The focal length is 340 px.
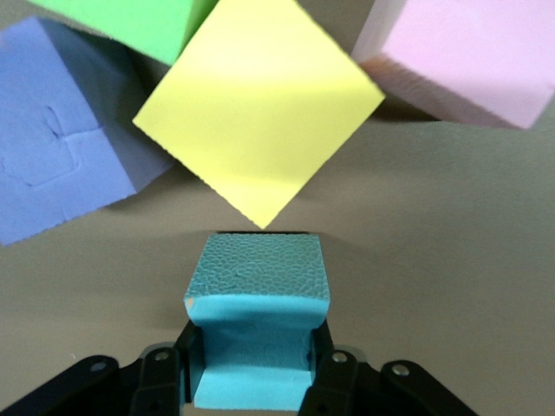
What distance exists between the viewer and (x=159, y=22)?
0.344 feet

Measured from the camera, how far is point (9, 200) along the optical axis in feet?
0.401

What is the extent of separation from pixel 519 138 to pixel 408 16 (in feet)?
0.378

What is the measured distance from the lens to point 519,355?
0.226 m

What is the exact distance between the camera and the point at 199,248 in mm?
195

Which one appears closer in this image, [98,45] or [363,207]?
[98,45]

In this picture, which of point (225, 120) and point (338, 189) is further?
point (338, 189)

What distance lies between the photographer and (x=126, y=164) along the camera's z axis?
4.82 inches

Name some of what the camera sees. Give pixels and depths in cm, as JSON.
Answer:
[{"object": "green block", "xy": [130, 22], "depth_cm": 10.5}, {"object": "pink block", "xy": [473, 56], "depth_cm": 10.8}, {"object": "yellow block", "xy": [257, 105], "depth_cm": 11.3}, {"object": "light blue block", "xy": [257, 298], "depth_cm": 13.5}, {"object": "purple cube", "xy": [53, 165], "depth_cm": 11.8}]

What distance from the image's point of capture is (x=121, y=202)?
184mm

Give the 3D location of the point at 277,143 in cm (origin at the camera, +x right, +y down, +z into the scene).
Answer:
(-0.1, -2.4, 11.7)

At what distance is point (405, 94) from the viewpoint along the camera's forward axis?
15.3 centimetres

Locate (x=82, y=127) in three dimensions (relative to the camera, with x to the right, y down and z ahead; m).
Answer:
(-0.068, -0.029, 0.114)

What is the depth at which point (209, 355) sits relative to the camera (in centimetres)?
14.5

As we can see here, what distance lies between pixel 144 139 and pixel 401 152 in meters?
0.127

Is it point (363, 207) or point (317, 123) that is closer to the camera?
point (317, 123)

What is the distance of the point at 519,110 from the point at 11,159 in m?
0.177

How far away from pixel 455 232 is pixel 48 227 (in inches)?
7.93
